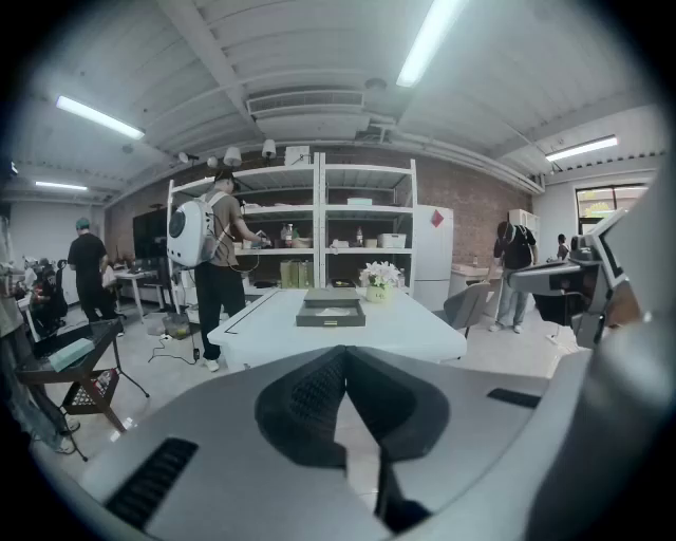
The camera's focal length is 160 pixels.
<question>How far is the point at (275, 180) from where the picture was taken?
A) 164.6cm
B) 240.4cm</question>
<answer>A</answer>
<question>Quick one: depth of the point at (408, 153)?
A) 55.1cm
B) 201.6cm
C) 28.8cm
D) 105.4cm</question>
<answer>B</answer>
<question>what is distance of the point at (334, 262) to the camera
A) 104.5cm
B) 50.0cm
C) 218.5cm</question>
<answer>C</answer>
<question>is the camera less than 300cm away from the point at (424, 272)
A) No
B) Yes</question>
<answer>B</answer>
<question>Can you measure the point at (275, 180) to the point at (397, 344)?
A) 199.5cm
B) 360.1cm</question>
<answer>A</answer>
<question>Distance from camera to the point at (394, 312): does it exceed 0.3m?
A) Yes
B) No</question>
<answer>A</answer>
